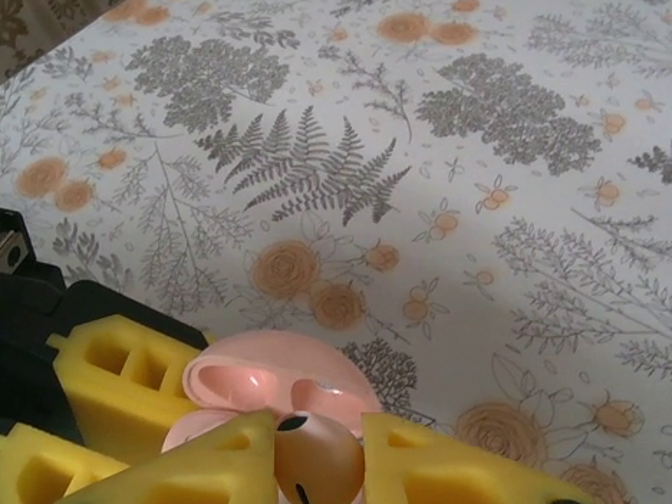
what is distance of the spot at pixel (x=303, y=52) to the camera 0.448 m.
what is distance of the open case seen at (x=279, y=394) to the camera 0.133 m.
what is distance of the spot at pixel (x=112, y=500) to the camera 0.065 m.
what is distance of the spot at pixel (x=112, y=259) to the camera 0.355 m.
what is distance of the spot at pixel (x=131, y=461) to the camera 0.153 m.
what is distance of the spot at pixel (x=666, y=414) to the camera 0.260 m.
